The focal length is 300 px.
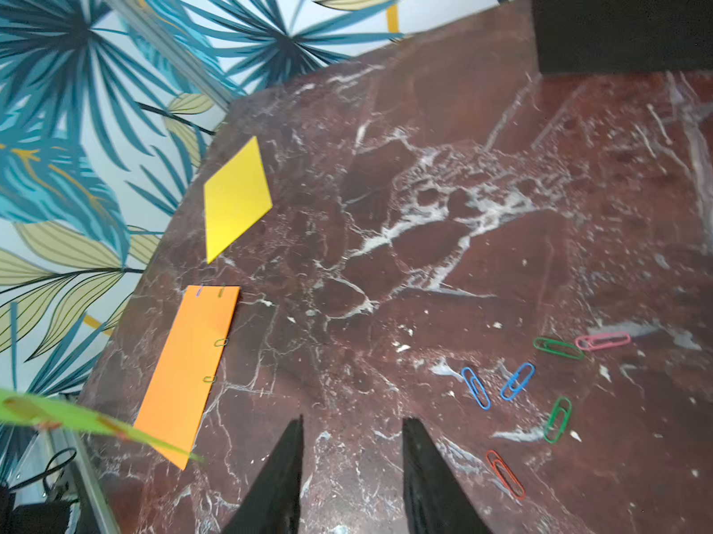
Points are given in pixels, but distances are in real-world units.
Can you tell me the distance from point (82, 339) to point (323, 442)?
0.67 metres

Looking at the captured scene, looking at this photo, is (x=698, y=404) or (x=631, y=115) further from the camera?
(x=631, y=115)

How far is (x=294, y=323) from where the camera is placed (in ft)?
1.12

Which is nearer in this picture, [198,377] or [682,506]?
[682,506]

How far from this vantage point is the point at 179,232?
0.60m

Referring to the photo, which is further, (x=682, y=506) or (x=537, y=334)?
(x=537, y=334)

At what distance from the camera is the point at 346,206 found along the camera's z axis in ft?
1.21

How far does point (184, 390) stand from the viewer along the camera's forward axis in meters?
0.40

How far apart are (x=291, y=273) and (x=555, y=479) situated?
0.30 metres

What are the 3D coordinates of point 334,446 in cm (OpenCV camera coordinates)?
(-1.9, 14.7, 26.5)

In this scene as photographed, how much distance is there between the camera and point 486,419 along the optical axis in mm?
213

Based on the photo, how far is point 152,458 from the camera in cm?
38.8

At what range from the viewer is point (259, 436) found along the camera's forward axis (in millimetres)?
311

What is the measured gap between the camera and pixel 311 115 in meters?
0.50

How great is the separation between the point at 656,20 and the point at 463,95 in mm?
157

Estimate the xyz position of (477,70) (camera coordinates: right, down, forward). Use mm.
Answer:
(135, -206, 338)

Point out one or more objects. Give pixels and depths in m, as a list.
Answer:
- orange document (189,369): 0.412 m
- yellow document (234,198): 0.530 m

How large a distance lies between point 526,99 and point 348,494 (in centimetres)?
36.7
